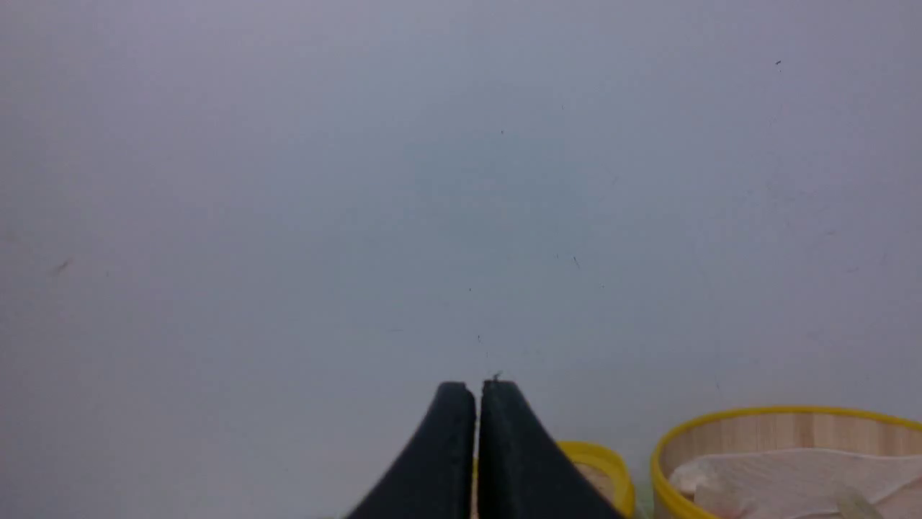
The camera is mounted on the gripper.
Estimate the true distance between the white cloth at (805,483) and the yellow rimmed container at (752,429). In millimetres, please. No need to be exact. The distance from the white cloth at (805,483) to the yellow rimmed container at (752,429) is 71 millimeters.
